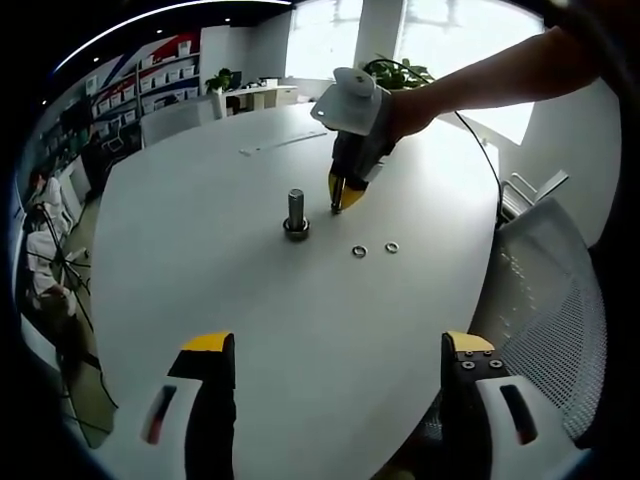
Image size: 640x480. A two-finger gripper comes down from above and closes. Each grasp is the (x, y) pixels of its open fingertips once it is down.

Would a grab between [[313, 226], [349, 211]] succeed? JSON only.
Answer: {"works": false, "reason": "misses"}

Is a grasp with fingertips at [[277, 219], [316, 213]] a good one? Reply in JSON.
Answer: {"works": true}

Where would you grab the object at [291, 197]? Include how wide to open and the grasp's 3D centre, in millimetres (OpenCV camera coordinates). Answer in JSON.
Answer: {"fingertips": [[280, 212], [312, 215]], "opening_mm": 43, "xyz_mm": [-45, -39, 266]}

